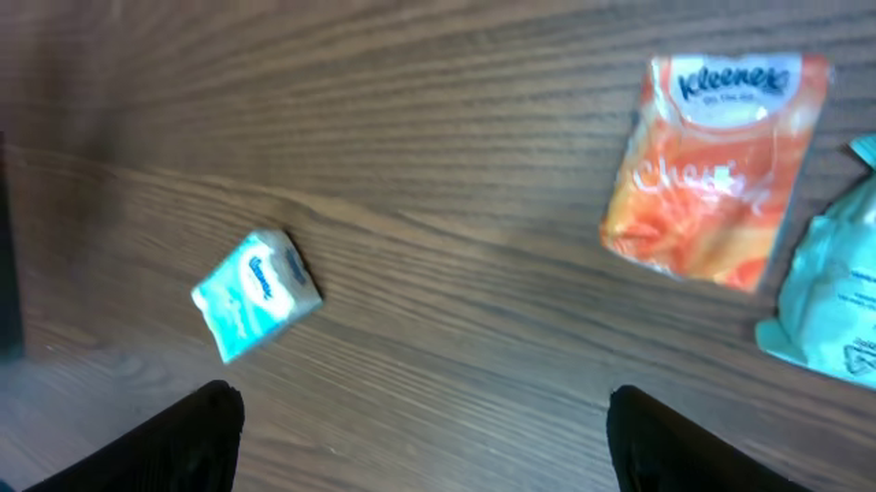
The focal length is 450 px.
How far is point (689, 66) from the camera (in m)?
0.145
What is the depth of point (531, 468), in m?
0.222
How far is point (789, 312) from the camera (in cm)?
15.7
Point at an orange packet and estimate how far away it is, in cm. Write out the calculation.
Location: (717, 171)
Endpoints: (679, 277), (744, 56)
Span in the image = √((744 - 679)² + (277 - 56)²) = 230 px
Actual span ≈ 7.4 cm
Distance = focal length × actual span / span in the image = 450 × 7.4 / 230 = 14.5 cm
